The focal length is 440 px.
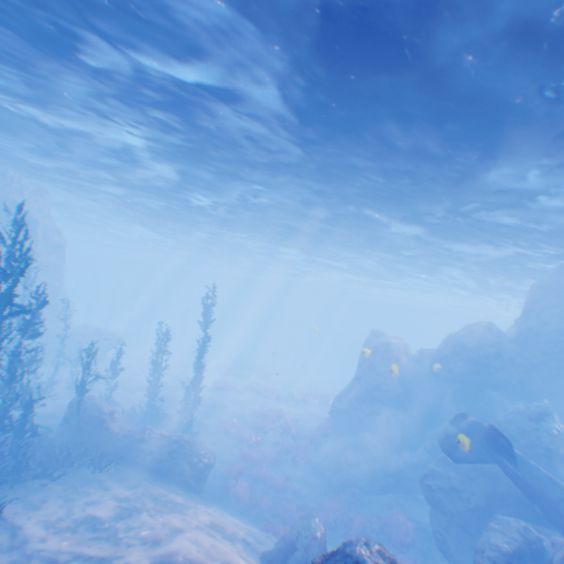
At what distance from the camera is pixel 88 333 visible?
35.7 meters

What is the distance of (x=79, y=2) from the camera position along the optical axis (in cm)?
1029

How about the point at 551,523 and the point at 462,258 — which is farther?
the point at 462,258

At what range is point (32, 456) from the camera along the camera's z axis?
15.1 metres

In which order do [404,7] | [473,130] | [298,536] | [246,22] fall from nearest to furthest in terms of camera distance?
[404,7] < [246,22] < [473,130] < [298,536]

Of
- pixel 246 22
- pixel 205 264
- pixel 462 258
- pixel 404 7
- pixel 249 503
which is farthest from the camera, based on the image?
pixel 205 264

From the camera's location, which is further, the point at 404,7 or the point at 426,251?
the point at 426,251

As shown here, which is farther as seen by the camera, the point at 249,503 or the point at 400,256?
the point at 400,256

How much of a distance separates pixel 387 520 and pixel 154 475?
10186mm

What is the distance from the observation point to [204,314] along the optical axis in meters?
23.5

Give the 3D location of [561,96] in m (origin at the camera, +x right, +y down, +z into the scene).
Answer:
(6.37, -4.20, 9.75)

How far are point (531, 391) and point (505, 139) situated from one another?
16.2 metres

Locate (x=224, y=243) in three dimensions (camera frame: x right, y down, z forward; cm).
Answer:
(-560, -373, 4407)

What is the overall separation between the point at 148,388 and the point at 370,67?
2012cm

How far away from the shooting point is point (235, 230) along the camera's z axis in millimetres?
35172

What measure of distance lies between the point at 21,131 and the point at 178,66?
1265cm

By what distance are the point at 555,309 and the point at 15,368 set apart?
2462 centimetres

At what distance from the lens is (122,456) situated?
17789 millimetres

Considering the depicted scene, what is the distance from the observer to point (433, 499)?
1675 cm

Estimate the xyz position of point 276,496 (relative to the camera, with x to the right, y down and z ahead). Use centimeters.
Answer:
(-23, 1065, 2131)

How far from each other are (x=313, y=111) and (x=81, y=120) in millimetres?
10096

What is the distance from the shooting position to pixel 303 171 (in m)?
18.3

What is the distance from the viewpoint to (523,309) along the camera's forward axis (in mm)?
24443
